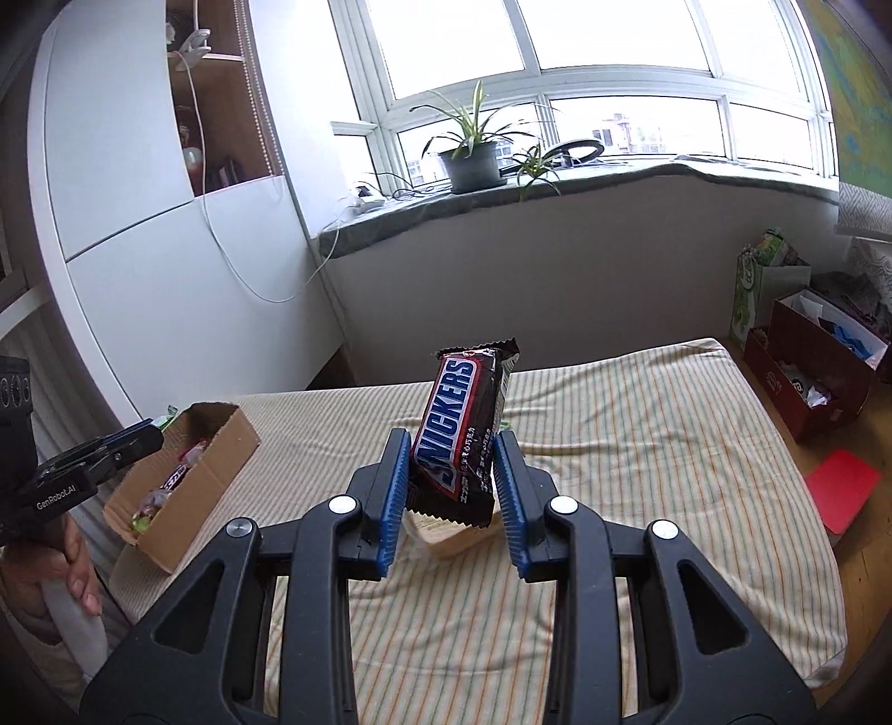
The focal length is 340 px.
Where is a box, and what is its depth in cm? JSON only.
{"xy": [212, 419], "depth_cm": 45.6}
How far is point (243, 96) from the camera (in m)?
0.601
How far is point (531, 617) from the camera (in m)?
0.179
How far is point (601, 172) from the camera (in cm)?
64.7
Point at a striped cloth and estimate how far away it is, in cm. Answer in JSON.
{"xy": [651, 434], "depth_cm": 28.5}
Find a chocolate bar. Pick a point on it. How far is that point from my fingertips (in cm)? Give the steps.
Where the fingertips would meet: pixel (450, 447), depth: about 12.9 cm
Chocolate bar: pixel (450, 482), depth: about 10.4 cm
Ahead = object depth - fingertip depth = 10.4 - 12.9 = -2.5 cm
Right of the fingertips: about 0.0 cm
Down from the fingertips: about 0.5 cm
Total distance = sqrt(ahead^2 + right^2 + down^2) = sqrt((-2.5)^2 + 0.0^2 + 0.5^2) = 2.5 cm
